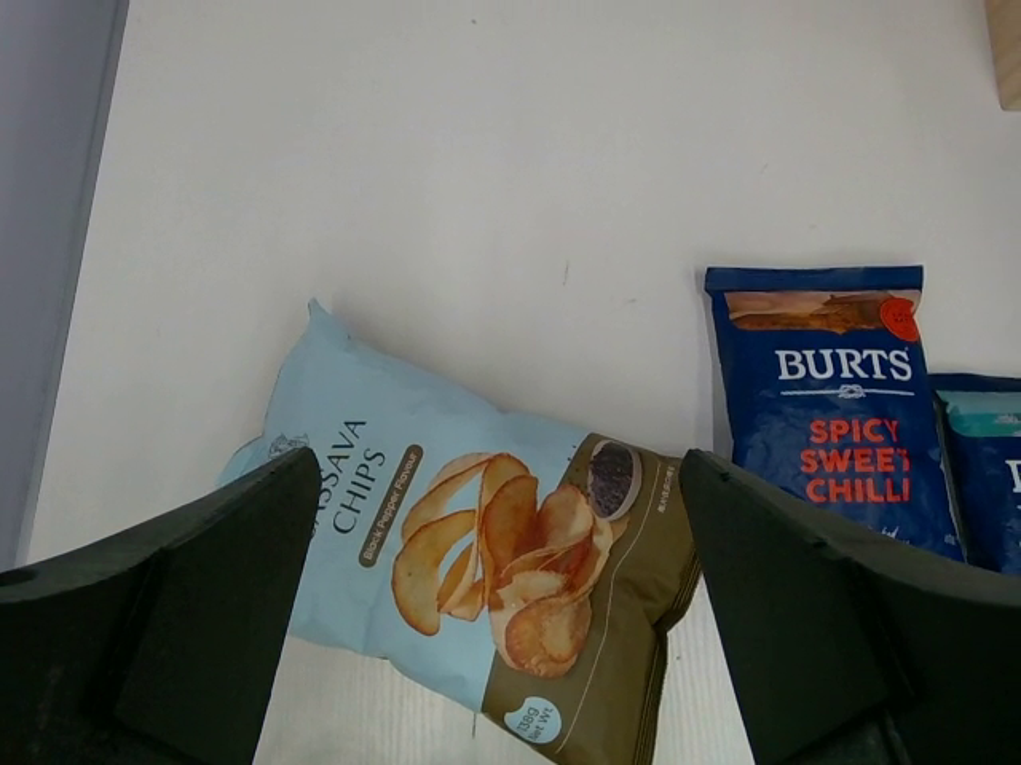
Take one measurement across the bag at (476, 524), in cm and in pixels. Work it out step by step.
Real size ≈ 13.8 cm
Opposite edges: (411, 677), (524, 415)
Size in the image = √((524 - 411)² + (677 - 415)²) = 285 px
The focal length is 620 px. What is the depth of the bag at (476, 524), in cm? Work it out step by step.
Distance from the camera = focal length × real size / size in the image = 620 × 13.8 / 285 = 30.0 cm
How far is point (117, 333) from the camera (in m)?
0.411
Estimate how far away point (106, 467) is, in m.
0.391
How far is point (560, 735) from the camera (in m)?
0.291
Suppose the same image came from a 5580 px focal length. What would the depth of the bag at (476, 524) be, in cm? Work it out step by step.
Distance from the camera = focal length × real size / size in the image = 5580 × 13.8 / 285 = 270.2 cm
